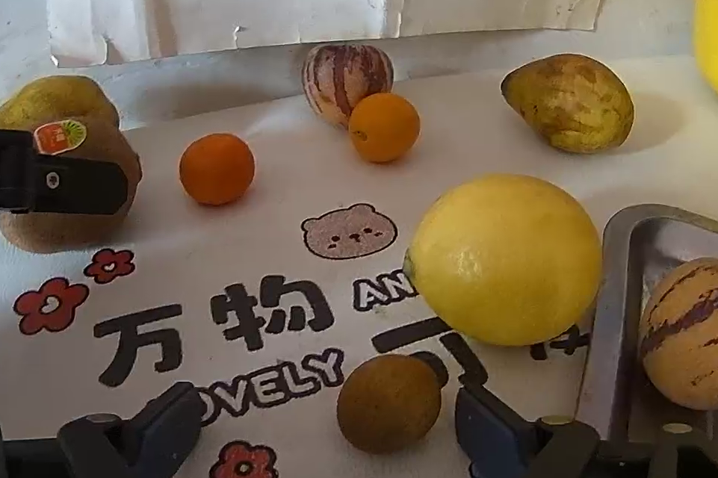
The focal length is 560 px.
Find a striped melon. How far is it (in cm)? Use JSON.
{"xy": [701, 335], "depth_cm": 13.5}
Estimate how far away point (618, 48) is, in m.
0.380
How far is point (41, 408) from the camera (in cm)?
16.5
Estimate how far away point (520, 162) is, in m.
0.270
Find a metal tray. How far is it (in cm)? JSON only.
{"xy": [693, 219], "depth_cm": 21.4}
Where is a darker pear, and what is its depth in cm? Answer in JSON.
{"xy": [568, 104], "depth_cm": 25.0}
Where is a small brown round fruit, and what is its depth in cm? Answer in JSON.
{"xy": [388, 402], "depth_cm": 14.5}
